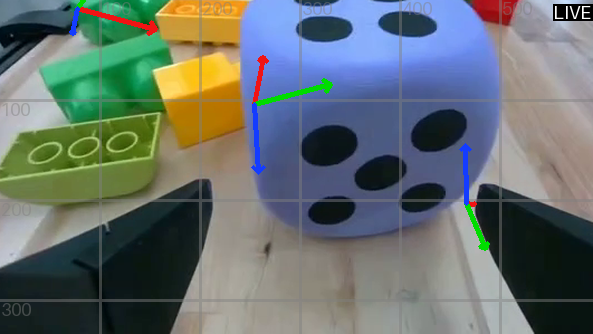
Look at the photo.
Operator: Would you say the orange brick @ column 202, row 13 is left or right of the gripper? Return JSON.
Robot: {"result": "left"}
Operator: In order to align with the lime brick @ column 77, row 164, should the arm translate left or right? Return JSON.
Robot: {"result": "left"}
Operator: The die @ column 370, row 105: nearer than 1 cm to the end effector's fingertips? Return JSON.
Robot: {"result": false}
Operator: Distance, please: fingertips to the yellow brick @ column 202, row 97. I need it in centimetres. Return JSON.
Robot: {"result_cm": 9.5}
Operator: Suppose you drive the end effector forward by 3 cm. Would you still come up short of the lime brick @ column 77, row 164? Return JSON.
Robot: {"result": true}
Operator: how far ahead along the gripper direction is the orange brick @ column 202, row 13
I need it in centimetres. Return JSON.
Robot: {"result_cm": 17.4}
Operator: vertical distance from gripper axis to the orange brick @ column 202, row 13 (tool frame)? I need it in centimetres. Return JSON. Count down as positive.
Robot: {"down_cm": -4.5}
